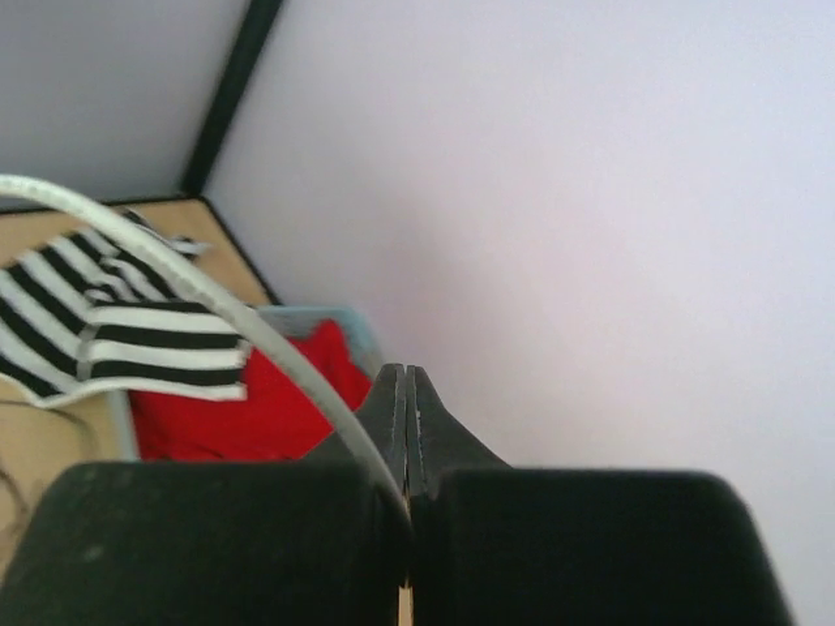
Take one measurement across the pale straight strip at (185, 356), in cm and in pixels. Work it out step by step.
Real size ≈ 13.5 cm
Opposite edges: (88, 351), (243, 360)
Size in pixels = √((243 − 88)² + (360 − 351)²) = 155 px
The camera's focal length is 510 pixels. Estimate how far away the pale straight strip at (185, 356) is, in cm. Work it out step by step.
Distance = focal length × real size ÷ size in pixels = 510 × 13.5 ÷ 155 = 44.4 cm
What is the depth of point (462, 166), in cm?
51.5
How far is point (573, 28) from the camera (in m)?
0.425
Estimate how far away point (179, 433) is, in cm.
47.7
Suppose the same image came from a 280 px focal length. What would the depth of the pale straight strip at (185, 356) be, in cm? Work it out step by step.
Distance = focal length × real size ÷ size in pixels = 280 × 13.5 ÷ 155 = 24.4 cm
